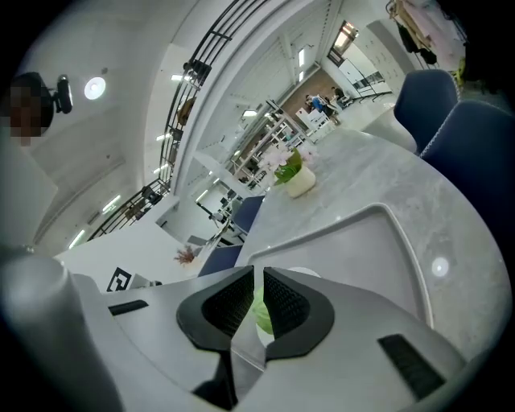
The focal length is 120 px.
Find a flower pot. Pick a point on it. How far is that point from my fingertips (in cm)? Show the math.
Where the fingertips would meet: at (250, 265), depth ≈ 10.7 cm
Flower pot: at (304, 179), depth ≈ 41.8 cm
Forward = object depth - fingertip depth = 41.8 - 10.7 = 31.1 cm
Right of the fingertips ≈ 17.7 cm
Down from the fingertips ≈ -15.9 cm
Total distance = √(forward² + right² + down²) = √(31.1² + 17.7² + (-15.9)²) = 39.2 cm
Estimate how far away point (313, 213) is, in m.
0.328
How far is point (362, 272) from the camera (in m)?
0.130
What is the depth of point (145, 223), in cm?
210.7
